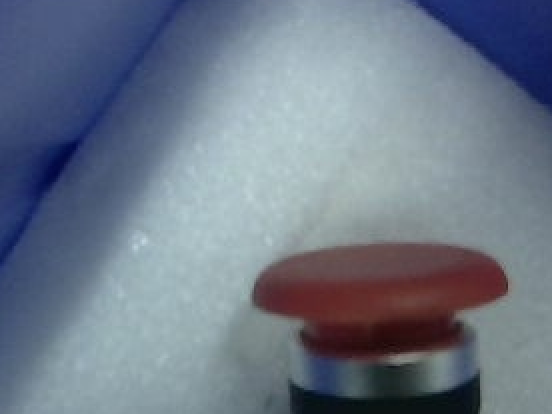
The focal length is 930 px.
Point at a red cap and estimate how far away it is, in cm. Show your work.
Location: (393, 297)
Edges: (255, 301), (493, 301)
Span in pixels = 493 - 255 = 238 px
Physical span: about 3.4 cm
Depth = focal length * physical span / span in pixels = 930 * 3.4 / 238 = 13.3 cm
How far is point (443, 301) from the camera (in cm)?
12.9
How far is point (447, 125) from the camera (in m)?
0.158
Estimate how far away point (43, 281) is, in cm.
15.9
